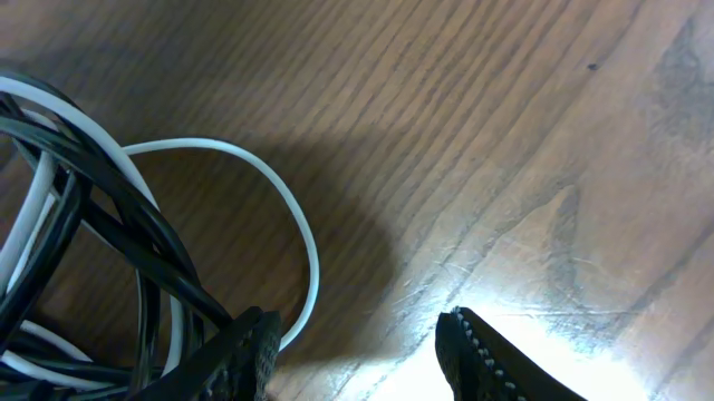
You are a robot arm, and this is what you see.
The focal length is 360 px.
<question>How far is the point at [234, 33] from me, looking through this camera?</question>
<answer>Approx. 5.0 inches.</answer>
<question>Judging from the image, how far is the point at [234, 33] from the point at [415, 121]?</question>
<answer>Approx. 2.8 inches.</answer>
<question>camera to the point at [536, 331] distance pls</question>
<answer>Approx. 5.0 inches.</answer>
